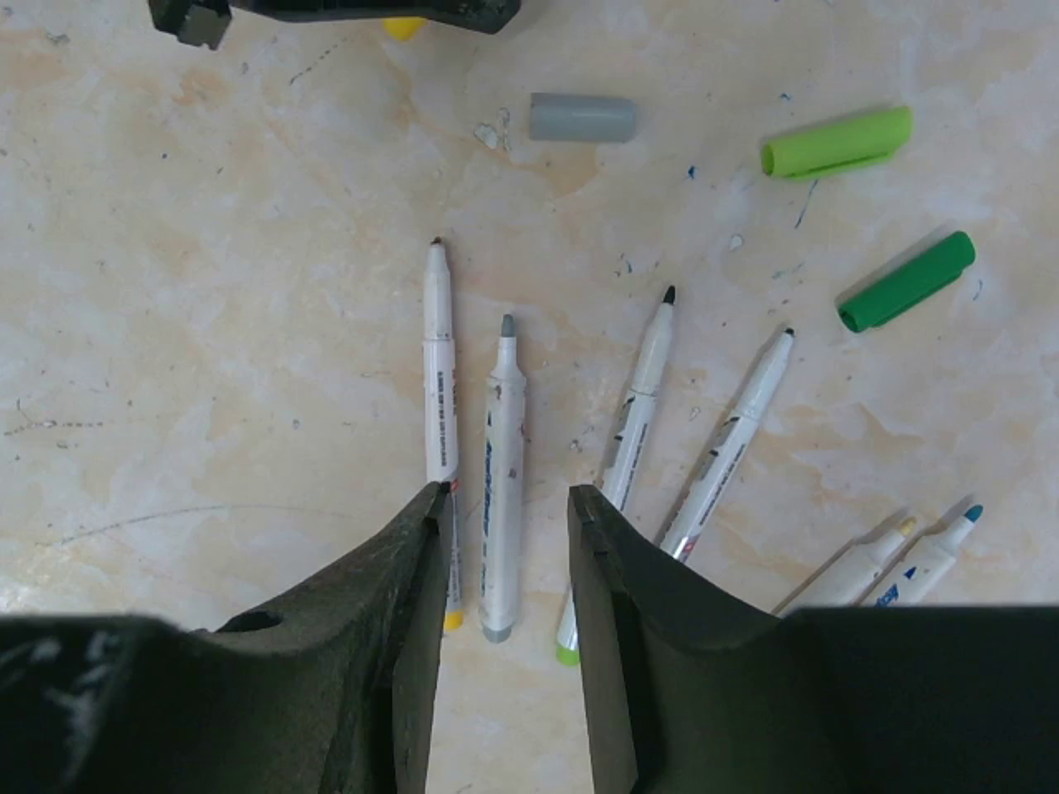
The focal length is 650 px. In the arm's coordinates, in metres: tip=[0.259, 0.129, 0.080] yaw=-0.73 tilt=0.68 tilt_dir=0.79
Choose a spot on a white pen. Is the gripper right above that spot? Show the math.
White pen: at (505, 387)
Spot straight below the gripper: (507, 430)
Error right in the image ≈ -0.001 m
Error up in the image ≈ 0.014 m
Image right, in the arm's axes = (cos(yaw), sin(yaw)) = (cos(-0.73), sin(-0.73)) = (0.745, -0.667)
Image up, in the arm's axes = (-sin(yaw), cos(yaw)) = (0.667, 0.745)
Move = error right × image right + error up × image up = -0.001 × (0.745, -0.667) + 0.014 × (0.667, 0.745) = (0.009, 0.011) m
Target = tip + move = (0.259, 0.129) + (0.009, 0.011) = (0.268, 0.140) m
Length of the move = √(0.009² + 0.011²) = 0.014 m
Lined up (within 0.02 m)? 0.014 < 0.02, so yes
